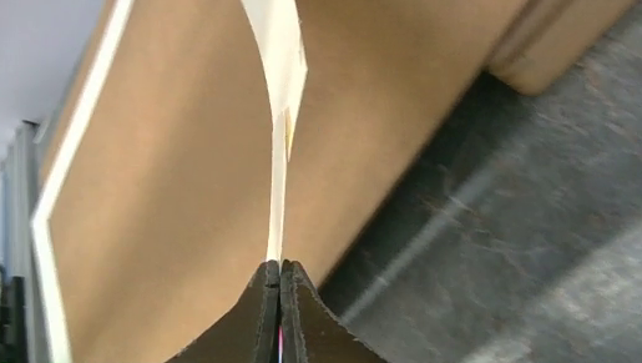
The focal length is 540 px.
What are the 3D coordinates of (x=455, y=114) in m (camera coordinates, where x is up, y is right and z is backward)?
(0.024, 0.047, -0.195)

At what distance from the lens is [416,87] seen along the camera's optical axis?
0.18 meters

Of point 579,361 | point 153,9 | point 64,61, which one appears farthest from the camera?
point 64,61

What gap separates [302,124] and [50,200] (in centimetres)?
36.3

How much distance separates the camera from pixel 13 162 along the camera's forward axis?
0.62 m

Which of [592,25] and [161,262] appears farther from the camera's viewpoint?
[161,262]

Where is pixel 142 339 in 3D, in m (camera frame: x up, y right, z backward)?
(-0.092, -0.104, -0.303)

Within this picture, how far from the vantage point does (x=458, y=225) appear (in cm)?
18.4

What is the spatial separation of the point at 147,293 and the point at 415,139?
0.672 feet

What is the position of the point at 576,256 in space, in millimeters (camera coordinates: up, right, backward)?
(-21, 72, -156)

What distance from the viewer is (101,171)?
0.40 meters

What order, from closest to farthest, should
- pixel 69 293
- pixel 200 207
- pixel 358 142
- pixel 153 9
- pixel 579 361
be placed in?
pixel 579 361 → pixel 358 142 → pixel 200 207 → pixel 153 9 → pixel 69 293

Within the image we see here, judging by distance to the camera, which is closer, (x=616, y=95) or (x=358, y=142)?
(x=616, y=95)

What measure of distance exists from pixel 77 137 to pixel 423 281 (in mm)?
371

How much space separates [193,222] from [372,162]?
127mm

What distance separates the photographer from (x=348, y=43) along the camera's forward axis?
20.7 cm

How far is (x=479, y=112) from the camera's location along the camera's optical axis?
0.19 metres

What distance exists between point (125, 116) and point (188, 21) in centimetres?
9.6

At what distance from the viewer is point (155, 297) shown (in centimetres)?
30.1

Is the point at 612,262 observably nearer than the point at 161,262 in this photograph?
Yes

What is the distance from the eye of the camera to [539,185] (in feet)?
0.55

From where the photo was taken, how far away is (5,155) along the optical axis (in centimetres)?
66.0

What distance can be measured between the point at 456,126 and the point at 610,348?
85mm
